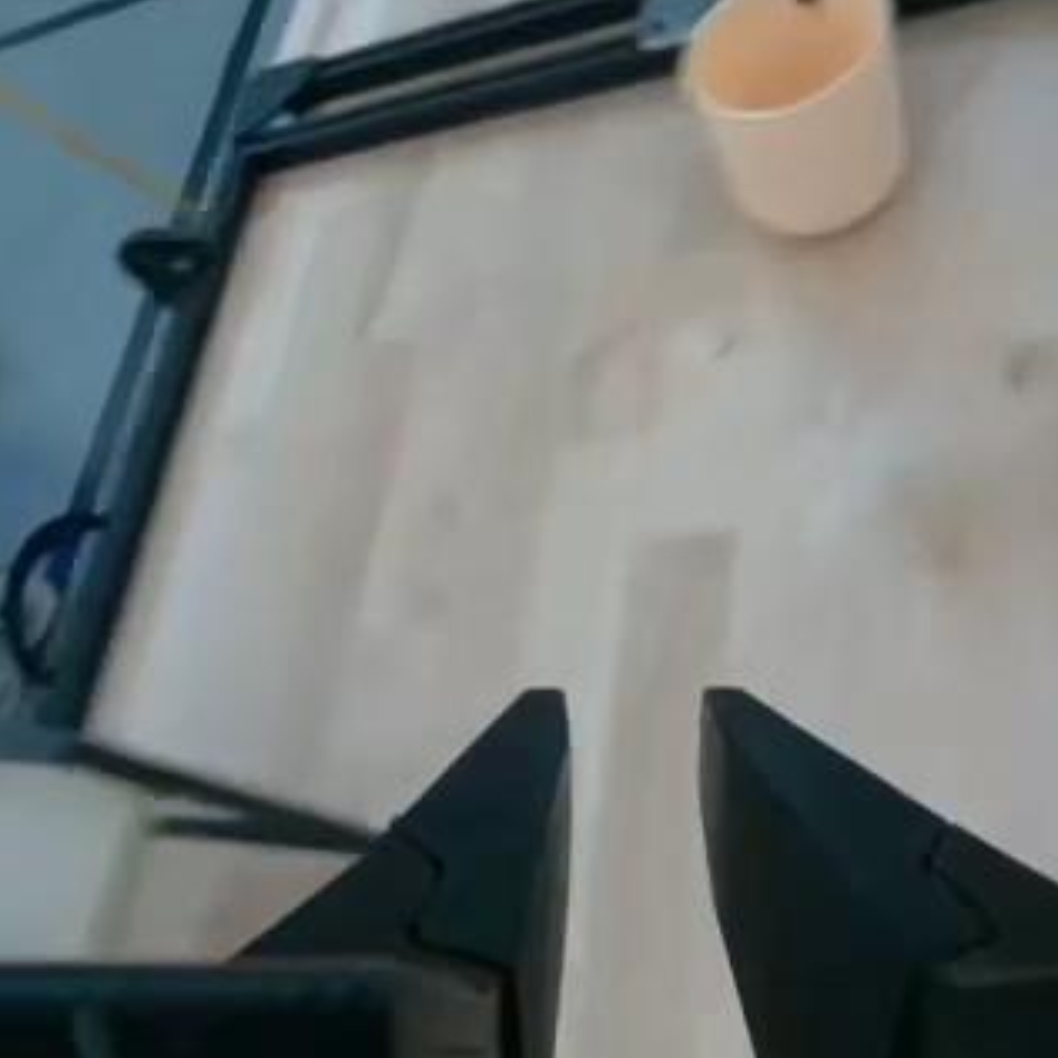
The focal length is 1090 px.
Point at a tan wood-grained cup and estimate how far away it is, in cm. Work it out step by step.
Location: (791, 65)
Edge pixels: (697, 111), (897, 91)
Span in the image = sqrt((897 - 697)**2 + (111 - 91)**2) = 201 px
Actual span ~ 8.4 cm
Distance from the camera = focal length * actual span / span in the image = 1090 * 8.4 / 201 = 45.6 cm
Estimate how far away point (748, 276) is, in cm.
52.5
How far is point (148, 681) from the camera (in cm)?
57.7
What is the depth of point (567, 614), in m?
0.487
